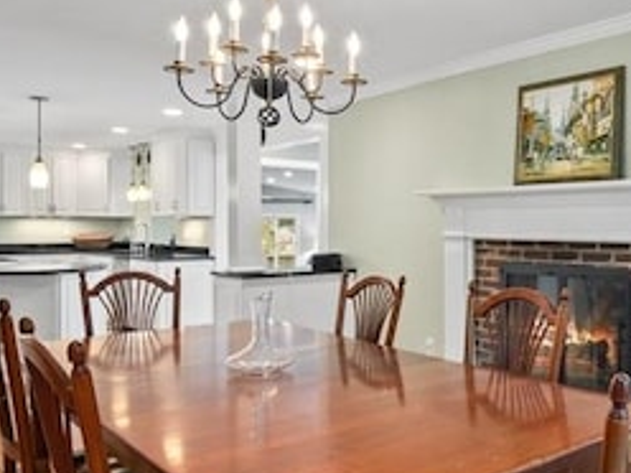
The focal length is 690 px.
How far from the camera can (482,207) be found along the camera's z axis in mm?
4130

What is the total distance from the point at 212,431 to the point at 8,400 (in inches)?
38.4

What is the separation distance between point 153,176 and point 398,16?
5.17 meters

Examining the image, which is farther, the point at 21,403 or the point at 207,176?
the point at 207,176

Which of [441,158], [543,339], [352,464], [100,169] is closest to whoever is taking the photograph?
[352,464]

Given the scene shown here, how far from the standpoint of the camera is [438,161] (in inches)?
182

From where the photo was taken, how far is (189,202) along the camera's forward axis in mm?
7762

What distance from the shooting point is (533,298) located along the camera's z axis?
2.28 metres

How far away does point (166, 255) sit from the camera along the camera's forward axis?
8.21m

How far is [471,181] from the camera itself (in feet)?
14.3

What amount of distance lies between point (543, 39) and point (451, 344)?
1991 mm

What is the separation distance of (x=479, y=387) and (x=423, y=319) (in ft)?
8.94

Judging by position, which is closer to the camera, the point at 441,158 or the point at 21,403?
the point at 21,403

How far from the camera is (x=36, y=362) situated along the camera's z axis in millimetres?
1547

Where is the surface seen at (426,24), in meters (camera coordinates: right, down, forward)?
(0.61, -1.13, 3.63)

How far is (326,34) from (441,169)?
128 cm

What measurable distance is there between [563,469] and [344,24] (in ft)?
9.18

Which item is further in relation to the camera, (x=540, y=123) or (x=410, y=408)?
(x=540, y=123)

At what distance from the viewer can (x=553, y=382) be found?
203 centimetres

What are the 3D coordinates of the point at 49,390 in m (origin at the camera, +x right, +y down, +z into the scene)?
(-0.51, 0.31, 1.56)

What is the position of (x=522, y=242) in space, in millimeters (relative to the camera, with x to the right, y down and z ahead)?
(1225, 37, 3880)

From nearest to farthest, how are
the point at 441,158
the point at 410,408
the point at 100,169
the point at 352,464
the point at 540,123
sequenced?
the point at 352,464 → the point at 410,408 → the point at 540,123 → the point at 441,158 → the point at 100,169

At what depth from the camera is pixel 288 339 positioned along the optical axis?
115 inches
